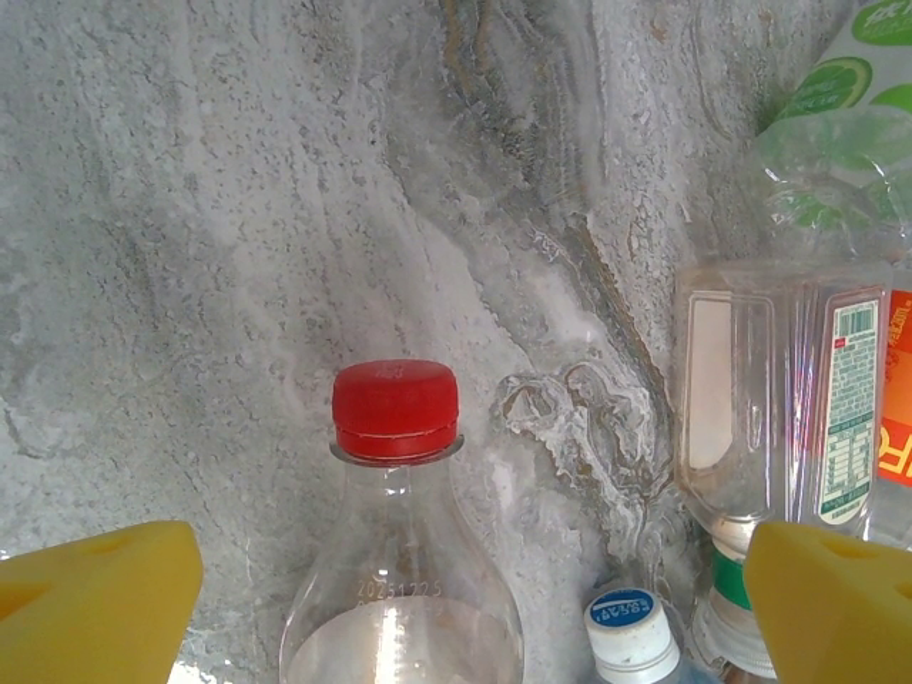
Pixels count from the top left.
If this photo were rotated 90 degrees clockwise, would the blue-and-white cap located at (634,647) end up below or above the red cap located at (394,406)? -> Below
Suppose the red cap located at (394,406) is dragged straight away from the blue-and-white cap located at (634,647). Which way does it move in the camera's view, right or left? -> Left
